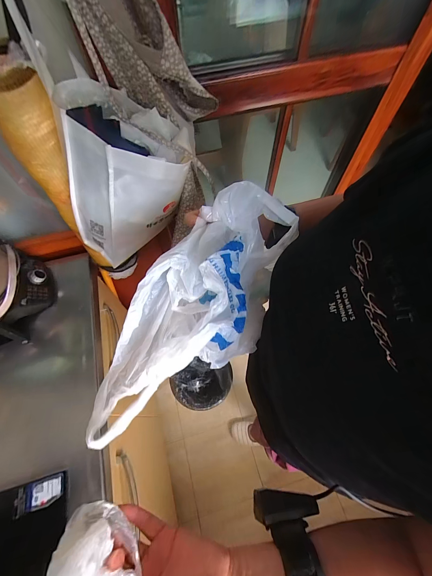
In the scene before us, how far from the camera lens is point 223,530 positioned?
105.8 centimetres

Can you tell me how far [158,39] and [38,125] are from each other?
0.748ft

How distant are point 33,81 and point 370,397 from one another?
2.383 feet

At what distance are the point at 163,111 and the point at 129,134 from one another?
0.221ft

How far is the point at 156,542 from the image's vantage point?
26.4 centimetres

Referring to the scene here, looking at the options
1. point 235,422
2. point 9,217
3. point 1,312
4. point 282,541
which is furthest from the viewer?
point 235,422

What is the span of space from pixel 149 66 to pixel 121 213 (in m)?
0.216

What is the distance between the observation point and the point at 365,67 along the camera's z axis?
0.654 m

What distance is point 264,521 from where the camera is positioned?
0.277m

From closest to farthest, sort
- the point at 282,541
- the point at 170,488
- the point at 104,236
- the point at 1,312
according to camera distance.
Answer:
the point at 282,541
the point at 104,236
the point at 1,312
the point at 170,488

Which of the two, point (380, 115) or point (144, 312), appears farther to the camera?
point (380, 115)

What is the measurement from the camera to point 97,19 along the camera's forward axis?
0.331 meters

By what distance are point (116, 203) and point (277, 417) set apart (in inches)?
18.82

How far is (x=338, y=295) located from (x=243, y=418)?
4.093 feet

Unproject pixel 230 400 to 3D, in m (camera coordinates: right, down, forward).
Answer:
(0.075, 0.586, 1.282)

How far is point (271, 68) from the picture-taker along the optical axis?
596 mm

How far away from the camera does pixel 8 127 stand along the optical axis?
37.6 cm

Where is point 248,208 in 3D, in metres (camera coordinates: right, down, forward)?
(0.044, -0.106, 0.329)

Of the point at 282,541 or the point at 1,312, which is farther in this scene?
the point at 1,312

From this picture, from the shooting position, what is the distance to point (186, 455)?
1198 millimetres

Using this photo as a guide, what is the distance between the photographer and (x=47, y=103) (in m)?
0.382

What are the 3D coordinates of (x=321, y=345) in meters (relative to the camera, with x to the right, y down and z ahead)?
(0.221, 0.121, 0.517)

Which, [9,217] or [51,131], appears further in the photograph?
[9,217]
